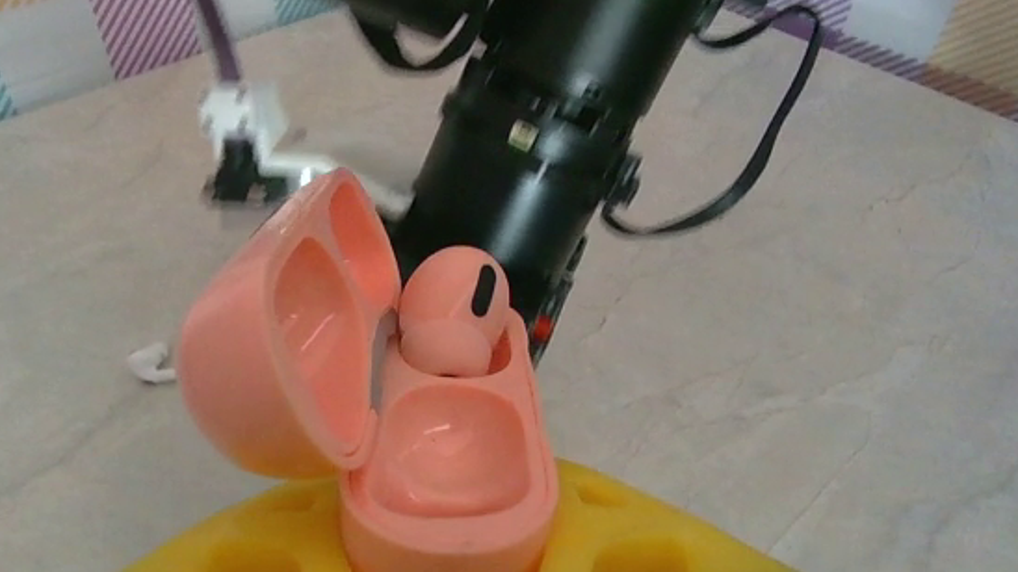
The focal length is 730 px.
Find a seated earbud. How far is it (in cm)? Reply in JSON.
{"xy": [454, 312], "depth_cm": 9.4}
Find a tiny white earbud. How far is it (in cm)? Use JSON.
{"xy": [153, 361], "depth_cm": 40.3}
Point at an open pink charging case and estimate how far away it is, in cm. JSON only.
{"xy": [450, 496], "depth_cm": 7.1}
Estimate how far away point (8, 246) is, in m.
0.486
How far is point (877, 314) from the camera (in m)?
0.446
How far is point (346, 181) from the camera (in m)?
0.101
